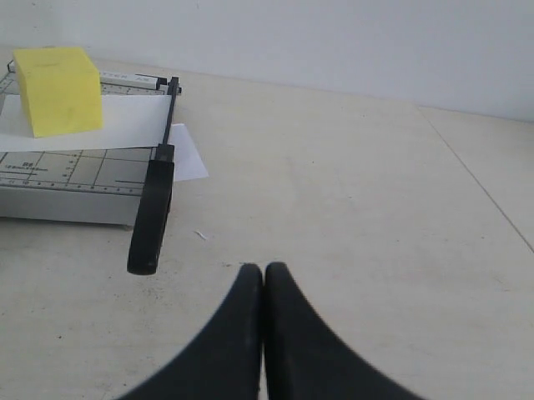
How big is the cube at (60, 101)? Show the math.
Physical size ≈ 8.3 cm
Opposite edges: (54, 47), (65, 133)
Apparent size = √((65 − 54)² + (133 − 47)²) = 87 px
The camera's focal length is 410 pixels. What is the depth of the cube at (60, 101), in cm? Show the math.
Distance = focal length × physical size ÷ apparent size = 410 × 8.3 ÷ 87 = 39.1 cm
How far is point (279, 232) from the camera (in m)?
0.396
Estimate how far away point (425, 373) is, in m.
0.303
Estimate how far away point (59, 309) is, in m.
0.292
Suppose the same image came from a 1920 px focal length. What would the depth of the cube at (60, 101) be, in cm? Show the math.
Distance = focal length × physical size ÷ apparent size = 1920 × 8.3 ÷ 87 = 183.2 cm
